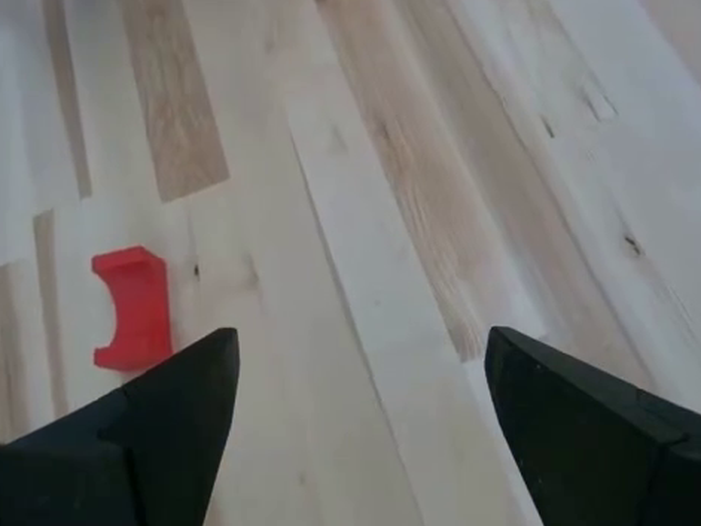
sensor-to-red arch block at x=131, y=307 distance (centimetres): 26
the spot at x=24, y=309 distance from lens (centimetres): 28
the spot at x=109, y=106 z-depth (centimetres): 32
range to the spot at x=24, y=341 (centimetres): 27
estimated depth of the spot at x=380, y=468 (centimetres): 23
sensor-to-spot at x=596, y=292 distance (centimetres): 25
